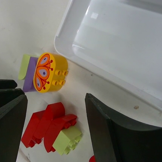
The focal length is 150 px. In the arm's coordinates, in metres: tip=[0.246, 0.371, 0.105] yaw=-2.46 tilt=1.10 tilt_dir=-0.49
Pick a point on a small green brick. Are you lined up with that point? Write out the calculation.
Small green brick: at (68, 141)
Spot straight below the gripper: (91, 94)
Gap right in the picture ≈ -0.024 m
Gap up in the picture ≈ -0.061 m
Picture right, in the arm's axes = (cos(yaw), sin(yaw)) = (cos(-2.46), sin(-2.46)) = (-0.777, -0.630)
Picture up, in the arm's axes = (-sin(yaw), cos(yaw)) = (0.630, -0.777)
Move = gap right × picture right + gap up × picture up = -0.024 × (-0.777, -0.630) + (-0.061) × (0.630, -0.777) = (-0.020, 0.063) m
Target = tip + move = (0.246, 0.371) + (-0.020, 0.063) = (0.226, 0.434) m
Distance to move = √((-0.020)² + 0.063²) = 0.066 m
Lined up (within 0.02 m)? 0.066 ≥ 0.02, so no
